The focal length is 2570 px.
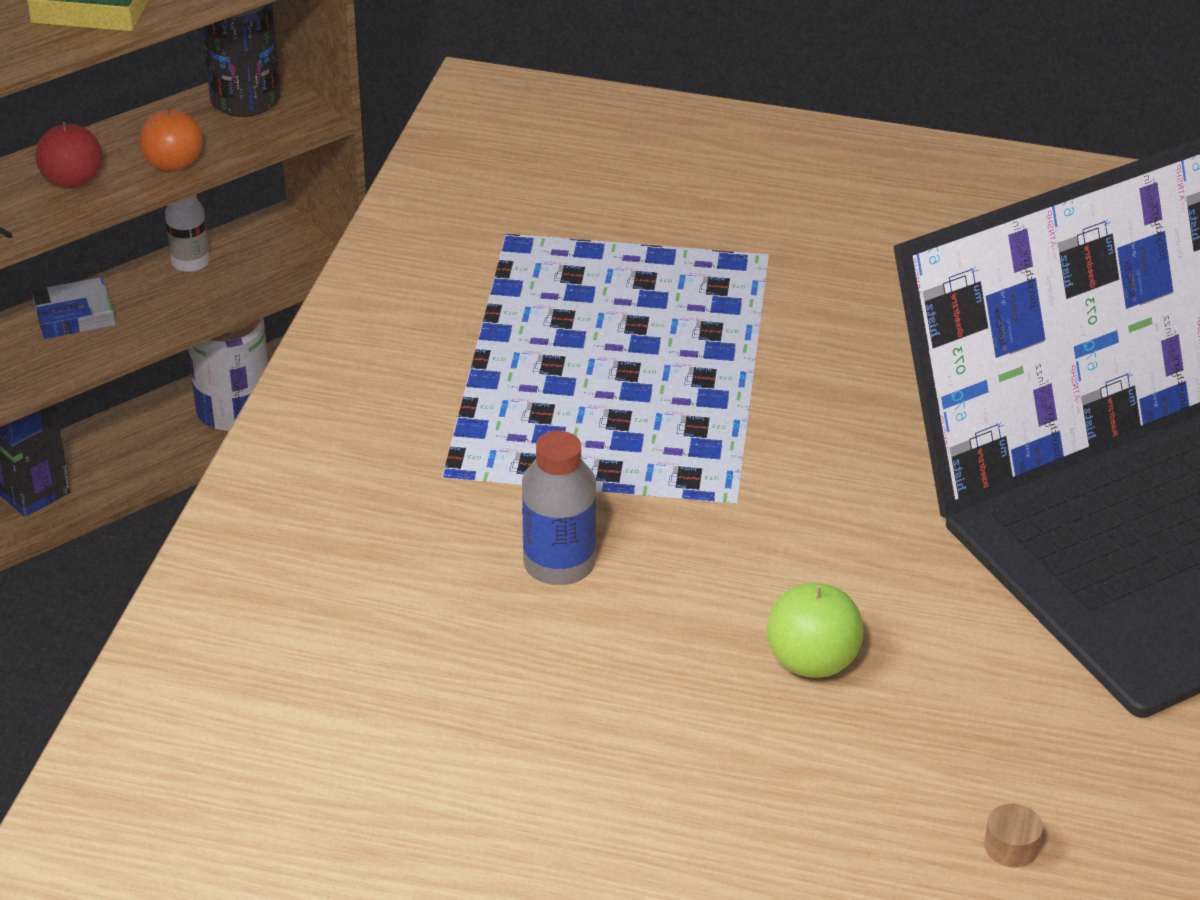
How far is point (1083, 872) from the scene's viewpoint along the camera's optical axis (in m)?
1.55

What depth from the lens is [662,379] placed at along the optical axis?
6.263 ft

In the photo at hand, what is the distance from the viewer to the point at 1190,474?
1813 mm

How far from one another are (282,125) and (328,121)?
0.163 ft

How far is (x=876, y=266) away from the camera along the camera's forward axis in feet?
6.62

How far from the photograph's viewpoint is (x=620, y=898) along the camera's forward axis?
5.040 feet

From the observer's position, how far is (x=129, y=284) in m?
2.87

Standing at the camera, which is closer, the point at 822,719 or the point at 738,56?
the point at 822,719

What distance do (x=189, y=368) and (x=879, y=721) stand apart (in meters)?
1.61

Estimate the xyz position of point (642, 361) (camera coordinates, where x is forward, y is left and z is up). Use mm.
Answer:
(1925, -32, 66)

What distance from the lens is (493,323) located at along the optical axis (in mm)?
1959

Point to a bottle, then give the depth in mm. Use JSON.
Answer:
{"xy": [559, 512], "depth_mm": 1698}

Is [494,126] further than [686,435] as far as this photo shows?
Yes

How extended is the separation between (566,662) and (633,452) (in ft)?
0.71

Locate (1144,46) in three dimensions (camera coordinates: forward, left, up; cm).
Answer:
(364.6, -77.2, 57.2)

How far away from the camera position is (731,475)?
182.7cm

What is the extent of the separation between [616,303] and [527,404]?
13.9 centimetres

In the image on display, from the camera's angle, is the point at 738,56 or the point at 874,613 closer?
the point at 874,613

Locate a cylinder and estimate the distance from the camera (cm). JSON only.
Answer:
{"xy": [1013, 835], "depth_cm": 154.9}
